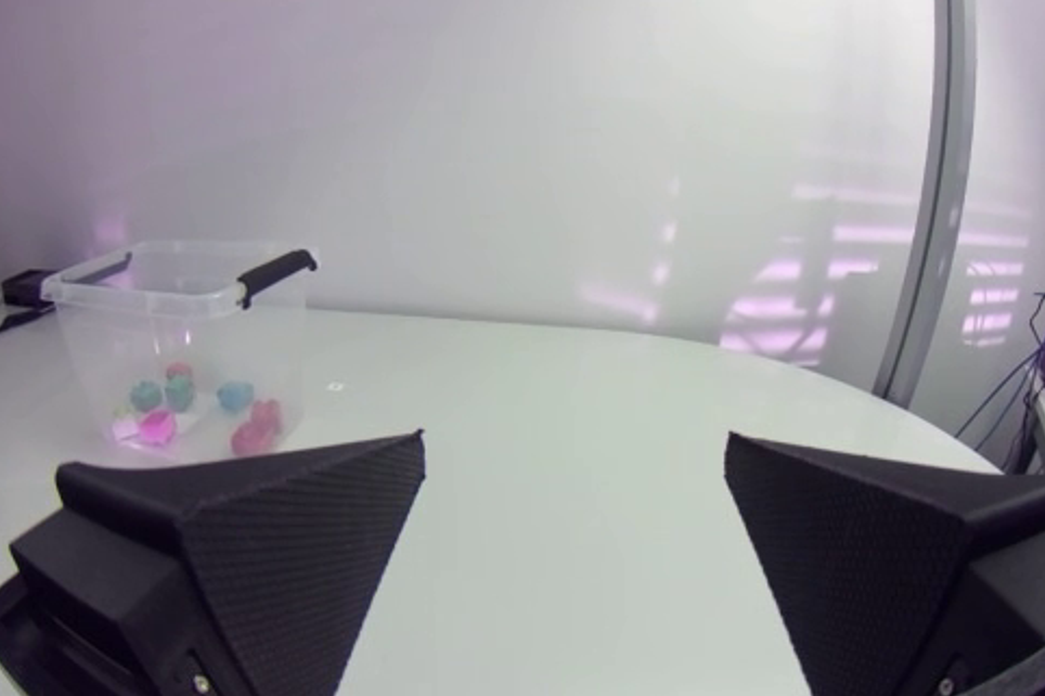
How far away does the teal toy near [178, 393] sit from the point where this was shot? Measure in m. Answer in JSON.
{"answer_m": 0.291}
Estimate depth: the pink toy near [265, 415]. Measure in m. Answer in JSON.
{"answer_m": 0.386}
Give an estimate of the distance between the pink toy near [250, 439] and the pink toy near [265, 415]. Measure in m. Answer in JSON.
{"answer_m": 0.029}
